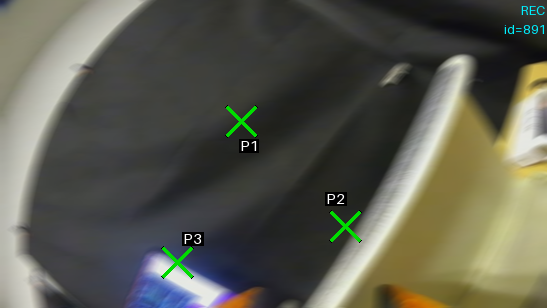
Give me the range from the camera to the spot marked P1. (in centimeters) 85.8 centimeters
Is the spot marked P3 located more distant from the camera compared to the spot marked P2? no
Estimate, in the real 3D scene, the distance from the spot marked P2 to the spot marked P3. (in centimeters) 54.5 centimeters
